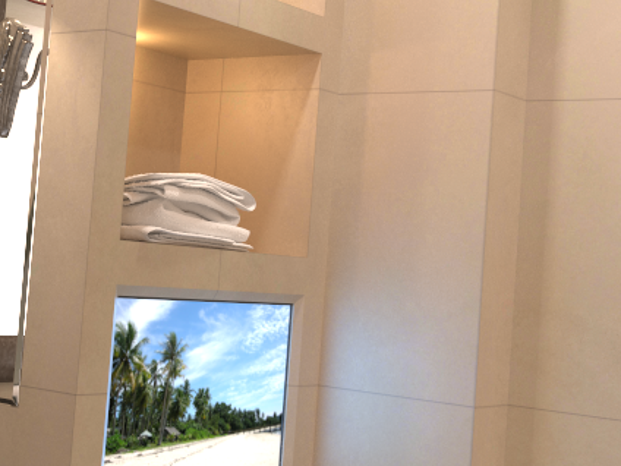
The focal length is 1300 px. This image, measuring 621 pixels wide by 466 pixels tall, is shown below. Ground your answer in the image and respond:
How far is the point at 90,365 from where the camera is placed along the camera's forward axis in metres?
2.26

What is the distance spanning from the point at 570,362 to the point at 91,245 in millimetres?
1045

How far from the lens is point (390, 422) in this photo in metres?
2.76

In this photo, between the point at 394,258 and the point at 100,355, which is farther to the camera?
the point at 394,258

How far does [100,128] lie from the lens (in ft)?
7.38

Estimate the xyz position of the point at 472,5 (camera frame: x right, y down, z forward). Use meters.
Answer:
(0.33, -0.47, 2.71)

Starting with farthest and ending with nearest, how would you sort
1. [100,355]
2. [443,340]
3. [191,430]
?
[443,340], [191,430], [100,355]

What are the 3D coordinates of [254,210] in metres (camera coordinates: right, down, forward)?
(-0.13, -0.05, 2.89)

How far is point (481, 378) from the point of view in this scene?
2674mm

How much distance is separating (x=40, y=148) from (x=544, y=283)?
3.58 feet

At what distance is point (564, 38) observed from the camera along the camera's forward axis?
2.76 metres

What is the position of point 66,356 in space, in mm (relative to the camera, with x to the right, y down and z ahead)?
(-425, 216, 2249)

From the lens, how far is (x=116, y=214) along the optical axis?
7.53 feet

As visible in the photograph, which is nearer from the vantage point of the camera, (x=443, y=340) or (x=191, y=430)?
(x=191, y=430)

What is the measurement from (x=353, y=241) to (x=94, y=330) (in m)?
0.76

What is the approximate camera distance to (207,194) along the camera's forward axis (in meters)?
2.54

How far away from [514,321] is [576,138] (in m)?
0.40

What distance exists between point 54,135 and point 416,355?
908 mm

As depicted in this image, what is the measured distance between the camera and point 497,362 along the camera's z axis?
2.73 meters

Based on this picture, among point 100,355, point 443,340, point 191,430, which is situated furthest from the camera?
point 443,340

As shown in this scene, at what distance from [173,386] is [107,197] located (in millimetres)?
422

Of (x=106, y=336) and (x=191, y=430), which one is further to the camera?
(x=191, y=430)

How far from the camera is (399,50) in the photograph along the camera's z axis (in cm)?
280
